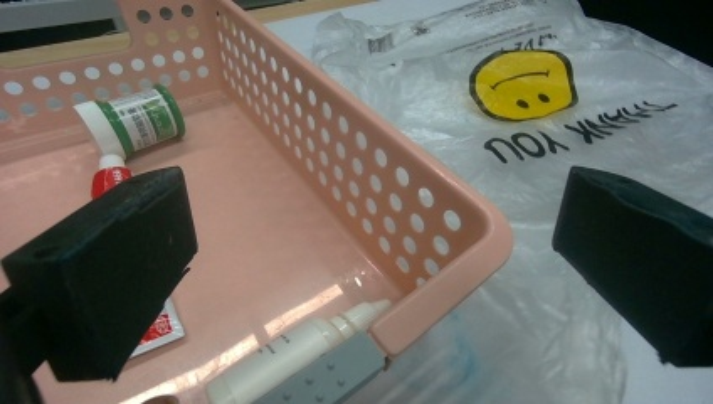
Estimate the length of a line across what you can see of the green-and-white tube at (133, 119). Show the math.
True span: about 5.4 cm
Opposite edges: (92, 138), (175, 101)
Span in pixels = sqrt((175 - 92)^2 + (138 - 101)^2) = 91 px
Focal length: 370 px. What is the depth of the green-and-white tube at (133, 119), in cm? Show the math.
Distance = focal length * true span / span in pixels = 370 * 5.4 / 91 = 22.0 cm
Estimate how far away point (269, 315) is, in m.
0.183
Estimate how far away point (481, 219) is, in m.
0.131
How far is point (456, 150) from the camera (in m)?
0.286
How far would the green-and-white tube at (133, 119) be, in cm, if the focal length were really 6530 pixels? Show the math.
Distance = focal length * true span / span in pixels = 6530 * 5.4 / 91 = 387.5 cm
